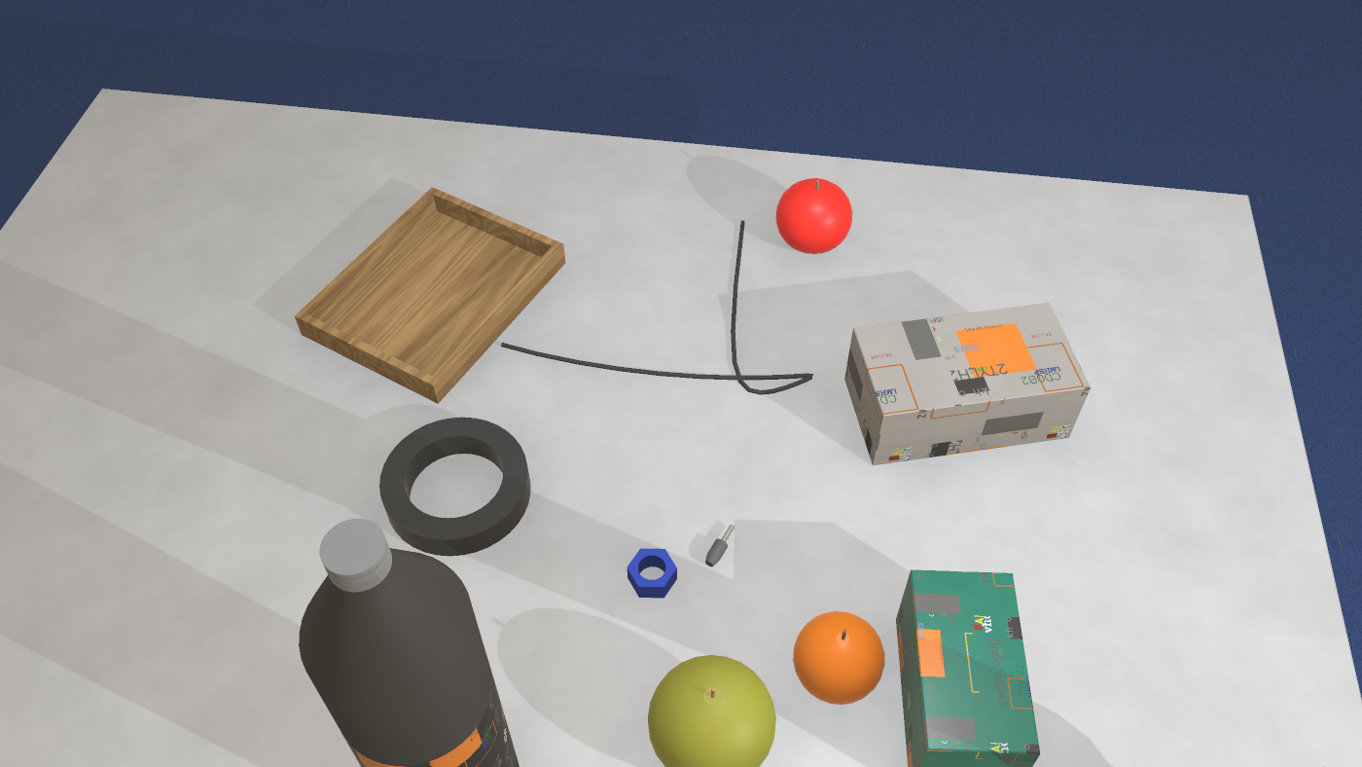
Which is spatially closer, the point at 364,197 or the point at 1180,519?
the point at 1180,519

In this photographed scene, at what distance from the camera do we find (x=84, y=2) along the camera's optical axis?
2.391 metres

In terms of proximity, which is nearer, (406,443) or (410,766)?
(410,766)

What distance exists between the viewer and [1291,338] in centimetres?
182.6

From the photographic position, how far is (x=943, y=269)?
108.2cm

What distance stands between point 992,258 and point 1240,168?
1228 mm

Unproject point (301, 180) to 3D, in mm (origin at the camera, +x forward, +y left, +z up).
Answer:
(1159, 373, 199)

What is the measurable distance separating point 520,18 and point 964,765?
6.370ft

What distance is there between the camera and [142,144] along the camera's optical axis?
1.193 meters

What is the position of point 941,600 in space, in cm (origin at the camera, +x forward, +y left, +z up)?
(78.9, -17.4, -14.5)

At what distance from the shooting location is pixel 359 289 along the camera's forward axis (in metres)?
1.064

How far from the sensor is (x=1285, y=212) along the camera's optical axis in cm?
200.0

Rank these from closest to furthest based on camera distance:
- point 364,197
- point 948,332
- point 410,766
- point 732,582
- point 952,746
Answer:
point 410,766, point 952,746, point 732,582, point 948,332, point 364,197

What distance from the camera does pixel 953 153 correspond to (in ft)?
6.880

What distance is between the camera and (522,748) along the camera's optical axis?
0.802 m

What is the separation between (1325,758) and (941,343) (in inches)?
15.42

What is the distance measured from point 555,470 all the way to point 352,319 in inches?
9.71

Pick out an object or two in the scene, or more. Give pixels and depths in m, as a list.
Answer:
- box (964, 672): 0.757 m
- nut (648, 561): 0.882 m
